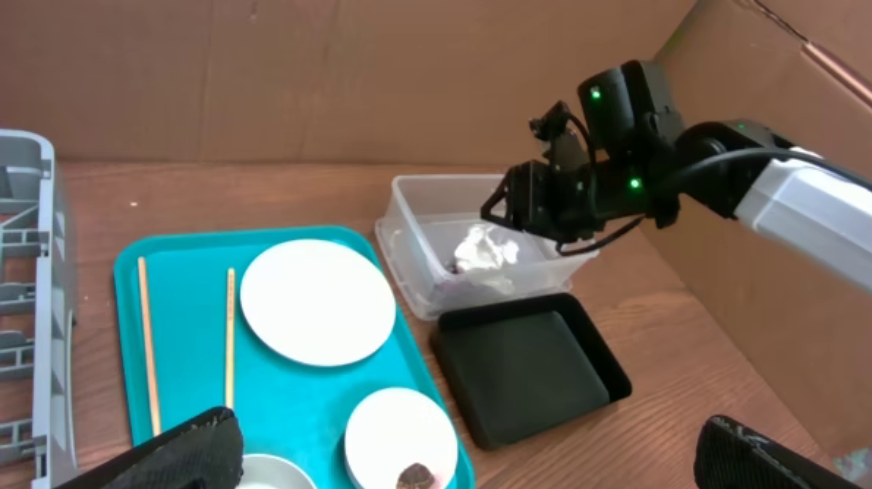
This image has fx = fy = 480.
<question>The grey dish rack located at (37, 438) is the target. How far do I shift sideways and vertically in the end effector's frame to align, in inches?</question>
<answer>11.5 inches left, 6.9 inches down</answer>
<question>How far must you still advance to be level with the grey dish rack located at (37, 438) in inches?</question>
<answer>6.4 inches</answer>
